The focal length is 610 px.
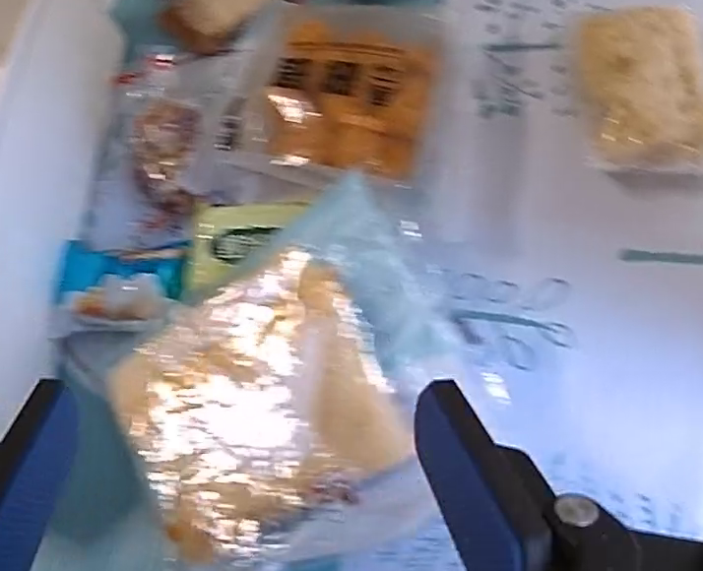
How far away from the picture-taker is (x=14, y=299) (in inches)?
9.81

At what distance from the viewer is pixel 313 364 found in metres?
0.21

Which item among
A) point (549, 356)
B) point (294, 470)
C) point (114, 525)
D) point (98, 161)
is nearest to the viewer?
point (294, 470)

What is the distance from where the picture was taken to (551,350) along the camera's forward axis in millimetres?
226

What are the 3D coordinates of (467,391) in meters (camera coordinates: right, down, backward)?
(0.046, 0.041, -0.230)

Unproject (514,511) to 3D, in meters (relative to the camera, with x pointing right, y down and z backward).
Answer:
(0.025, 0.033, -0.082)

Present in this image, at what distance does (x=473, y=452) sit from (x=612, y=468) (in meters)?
0.14

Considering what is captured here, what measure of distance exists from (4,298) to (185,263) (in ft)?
0.29

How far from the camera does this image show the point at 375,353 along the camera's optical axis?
0.706ft

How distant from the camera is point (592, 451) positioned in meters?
0.21

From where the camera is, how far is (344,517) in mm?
195

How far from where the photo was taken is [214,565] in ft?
0.69

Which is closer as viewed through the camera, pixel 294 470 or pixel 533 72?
pixel 294 470

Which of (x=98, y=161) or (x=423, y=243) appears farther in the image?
(x=98, y=161)

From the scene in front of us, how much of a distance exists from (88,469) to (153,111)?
18.0 cm

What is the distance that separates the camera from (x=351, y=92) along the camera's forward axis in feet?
0.77

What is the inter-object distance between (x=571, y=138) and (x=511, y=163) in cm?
3.0
